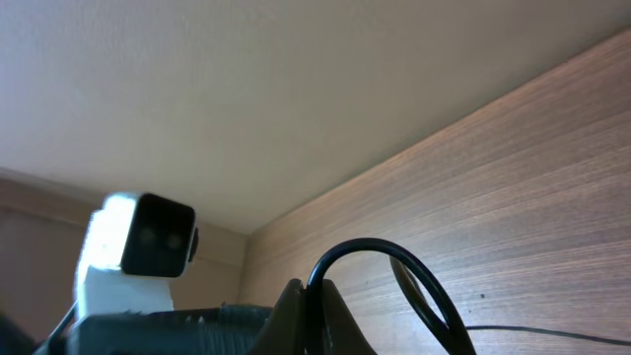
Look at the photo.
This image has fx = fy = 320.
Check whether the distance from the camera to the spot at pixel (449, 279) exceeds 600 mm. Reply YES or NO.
NO
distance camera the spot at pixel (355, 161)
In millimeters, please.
659 mm
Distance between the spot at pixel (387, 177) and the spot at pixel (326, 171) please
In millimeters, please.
145 mm
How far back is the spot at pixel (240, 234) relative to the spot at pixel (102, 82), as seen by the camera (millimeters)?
549 mm
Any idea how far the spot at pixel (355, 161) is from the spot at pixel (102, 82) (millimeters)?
471 mm
